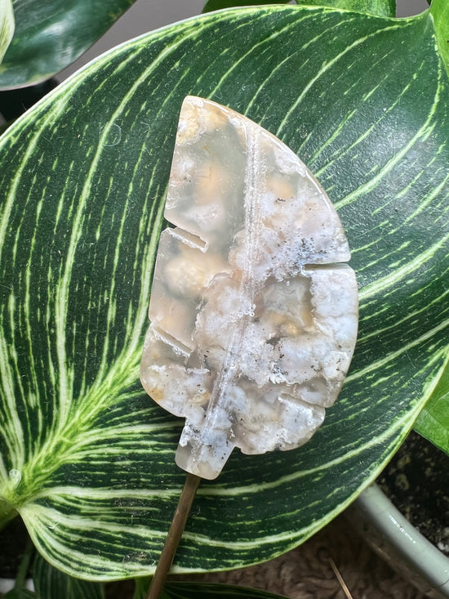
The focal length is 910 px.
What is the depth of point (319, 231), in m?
0.176
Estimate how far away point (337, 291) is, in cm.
17.6
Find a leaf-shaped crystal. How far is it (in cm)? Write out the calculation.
Location: (245, 292)
Opposite edges: (242, 116), (251, 453)
Size in pixels = √((251 − 242)² + (453 − 116)²) = 337 px
Actual size ≈ 6.6 cm
Depth = focal length × actual size / size in pixels = 910 × 6.6 / 337 = 17.8 cm
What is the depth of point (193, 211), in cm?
18.0
